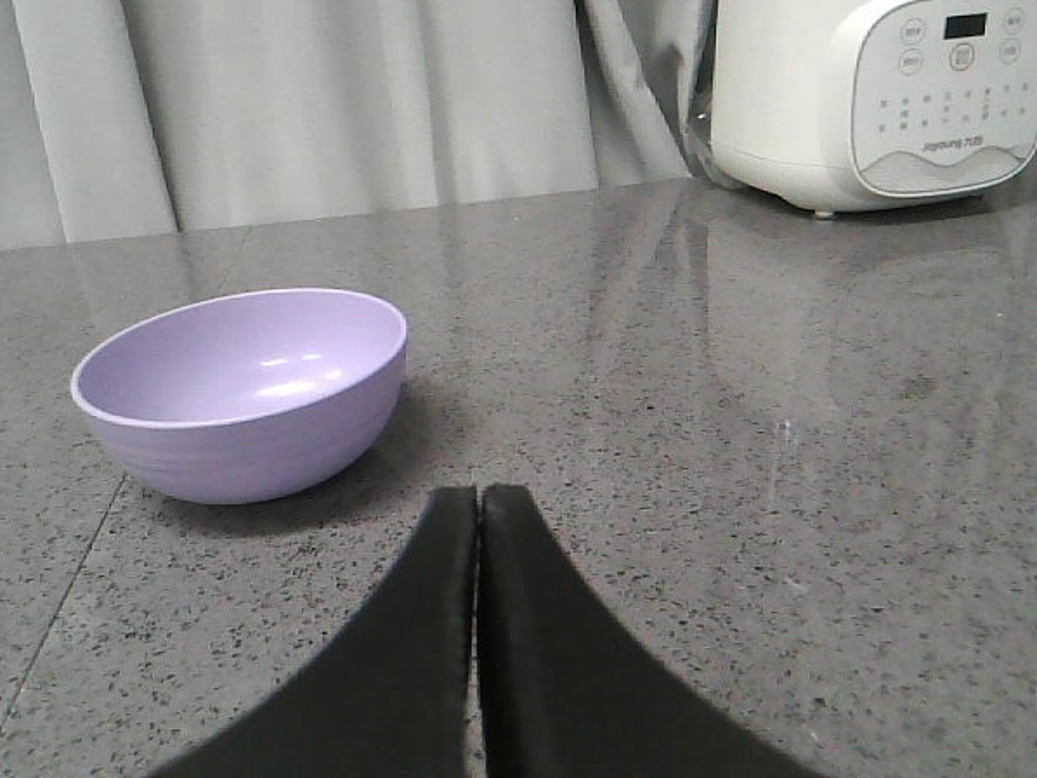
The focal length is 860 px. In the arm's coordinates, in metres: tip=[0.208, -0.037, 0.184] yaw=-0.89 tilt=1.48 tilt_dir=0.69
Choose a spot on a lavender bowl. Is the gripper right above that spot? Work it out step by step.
Lavender bowl: at (233, 397)
Where the gripper would land: below the image
Offset right in the image ≈ -0.116 m
Offset up in the image ≈ 0.254 m
Image right, in the arm's axes = (cos(yaw), sin(yaw)) = (cos(-0.89), sin(-0.89)) = (0.629, -0.777)
Image up, in the arm's axes = (-sin(yaw), cos(yaw)) = (0.777, 0.629)
Move = offset right × image right + offset up × image up = -0.116 × (0.629, -0.777) + 0.254 × (0.777, 0.629) = (0.124, 0.250) m
Goal = tip + move = (0.208, -0.037) + (0.124, 0.250) = (0.332, 0.213) m
Distance to move = √(0.124² + 0.250²) = 0.279 m
Lined up (within 0.02 m)? 0.279 ≥ 0.02, so no
